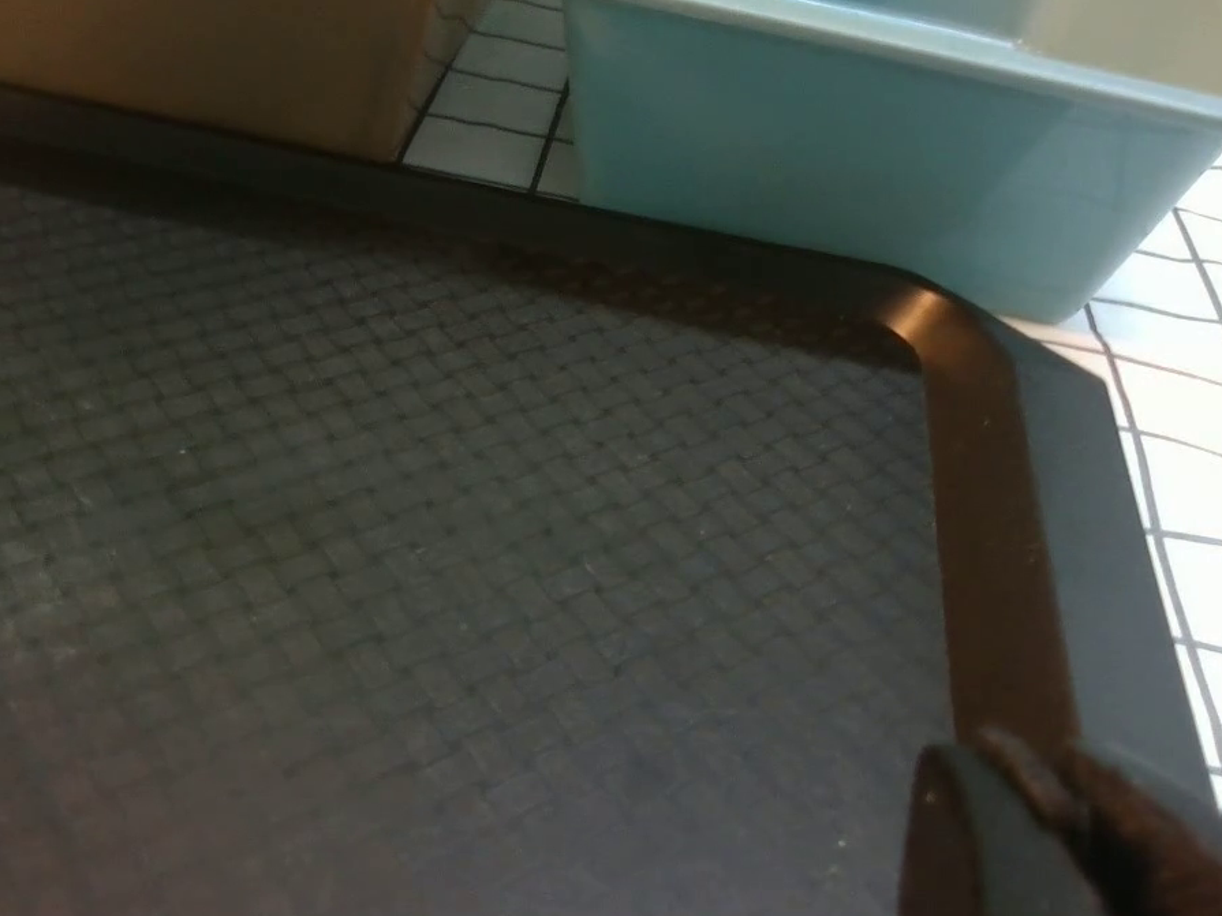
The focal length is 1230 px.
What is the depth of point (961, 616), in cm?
28.4
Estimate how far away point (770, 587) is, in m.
0.287
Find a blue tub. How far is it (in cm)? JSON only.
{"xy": [844, 171], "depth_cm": 35.1}
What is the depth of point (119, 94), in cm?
38.2
